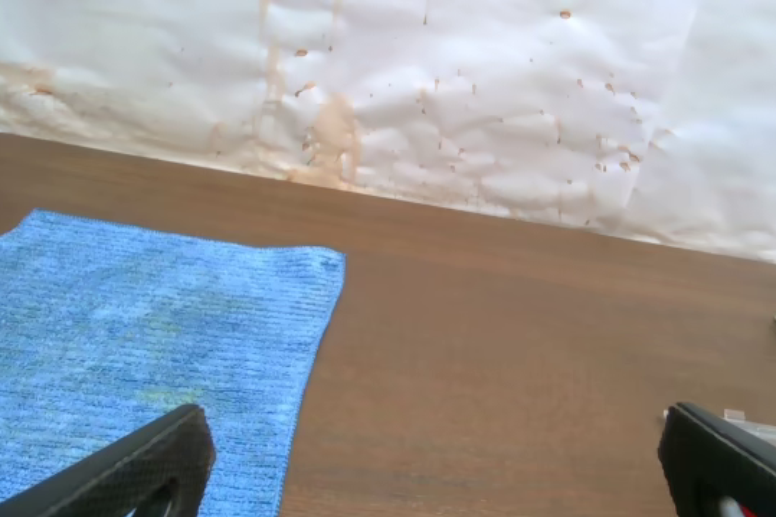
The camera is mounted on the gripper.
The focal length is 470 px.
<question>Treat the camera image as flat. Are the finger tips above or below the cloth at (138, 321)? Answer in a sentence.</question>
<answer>In the camera image, the finger tips are below the cloth at (138, 321).</answer>
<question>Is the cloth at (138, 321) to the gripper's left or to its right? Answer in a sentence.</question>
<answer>Horizontally, the cloth at (138, 321) is offset from the gripper to the left.</answer>
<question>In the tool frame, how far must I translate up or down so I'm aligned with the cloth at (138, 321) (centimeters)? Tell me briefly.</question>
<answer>The gripper should go 11.6 cm down.</answer>
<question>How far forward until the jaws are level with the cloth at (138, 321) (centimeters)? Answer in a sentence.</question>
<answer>The along-axis distance from the fingertips to the cloth at (138, 321) works out to 19.7 cm.</answer>
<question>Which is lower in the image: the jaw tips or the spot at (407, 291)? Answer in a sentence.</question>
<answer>In the image, the jaw tips appear lower than the spot at (407, 291).</answer>
